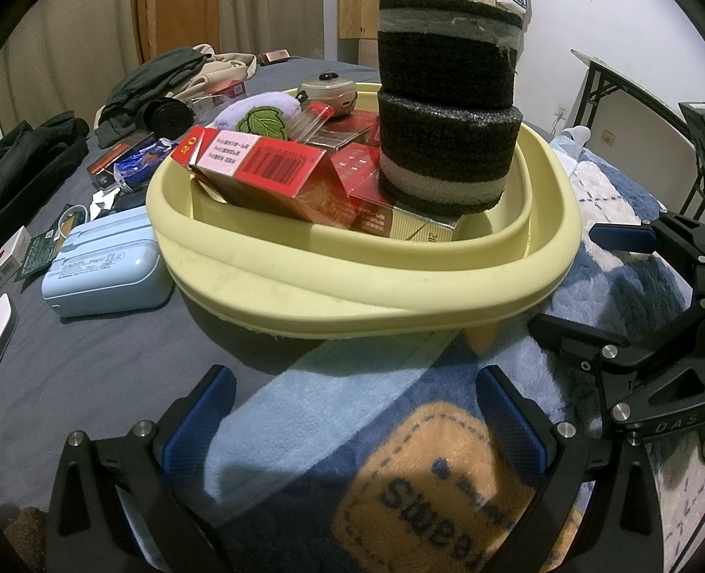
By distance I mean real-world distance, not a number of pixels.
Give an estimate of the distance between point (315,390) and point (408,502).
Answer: around 2.2 in
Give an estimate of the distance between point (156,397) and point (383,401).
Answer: around 4.1 in
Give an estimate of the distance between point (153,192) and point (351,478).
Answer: around 6.4 in
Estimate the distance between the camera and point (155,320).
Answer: around 5.1 in
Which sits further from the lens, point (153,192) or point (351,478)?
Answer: point (153,192)
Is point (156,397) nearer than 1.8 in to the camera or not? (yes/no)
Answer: no
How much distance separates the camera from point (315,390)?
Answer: around 4.1 in
